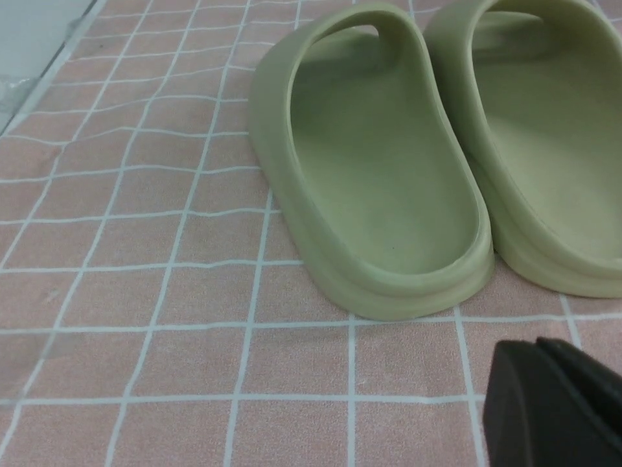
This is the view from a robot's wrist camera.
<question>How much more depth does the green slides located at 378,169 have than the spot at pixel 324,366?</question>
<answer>~63 millimetres</answer>
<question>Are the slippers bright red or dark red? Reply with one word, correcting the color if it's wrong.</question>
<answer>Green</answer>
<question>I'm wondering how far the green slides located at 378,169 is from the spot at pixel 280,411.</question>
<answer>~141 millimetres</answer>
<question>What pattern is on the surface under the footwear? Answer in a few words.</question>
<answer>Grid of pale lines</answer>
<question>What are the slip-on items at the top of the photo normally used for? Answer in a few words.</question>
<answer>Wearing on the feet</answer>
